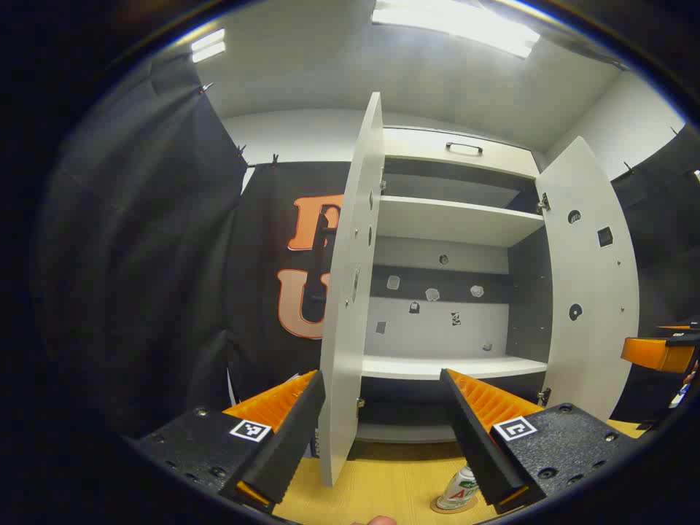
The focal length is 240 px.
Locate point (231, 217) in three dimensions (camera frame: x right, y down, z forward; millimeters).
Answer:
(-598, -250, 1041)

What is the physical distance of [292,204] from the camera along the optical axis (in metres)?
1.12

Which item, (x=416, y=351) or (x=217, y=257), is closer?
(x=416, y=351)

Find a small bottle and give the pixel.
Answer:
(459, 488)

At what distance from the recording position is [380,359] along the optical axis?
1.950ft

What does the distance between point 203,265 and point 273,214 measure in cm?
45.6

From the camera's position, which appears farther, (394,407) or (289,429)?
(394,407)

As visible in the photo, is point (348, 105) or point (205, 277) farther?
point (348, 105)

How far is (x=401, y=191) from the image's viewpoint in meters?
0.78

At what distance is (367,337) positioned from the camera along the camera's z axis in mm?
727

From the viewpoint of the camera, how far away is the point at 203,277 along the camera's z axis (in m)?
0.82

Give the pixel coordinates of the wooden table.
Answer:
(385, 477)

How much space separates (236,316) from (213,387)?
39.3 centimetres

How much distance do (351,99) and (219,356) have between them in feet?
8.59

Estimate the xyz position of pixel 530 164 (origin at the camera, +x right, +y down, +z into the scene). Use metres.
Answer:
(0.559, -0.366, 0.514)

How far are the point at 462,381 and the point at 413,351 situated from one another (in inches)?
25.49

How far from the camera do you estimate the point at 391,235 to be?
78.6cm

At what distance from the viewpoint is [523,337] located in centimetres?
52.6

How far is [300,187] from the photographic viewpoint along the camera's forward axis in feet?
3.78
